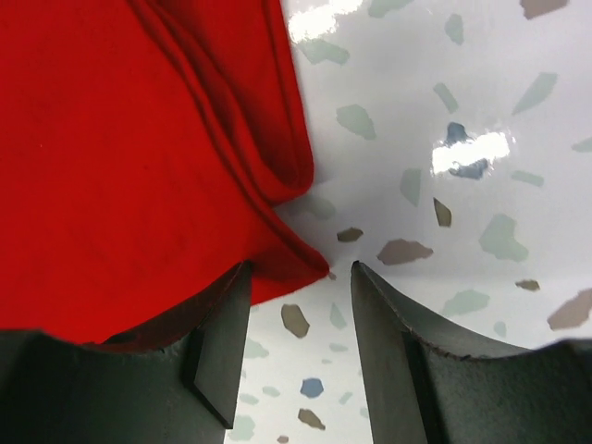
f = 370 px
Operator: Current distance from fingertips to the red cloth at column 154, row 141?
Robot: 7.6 cm.
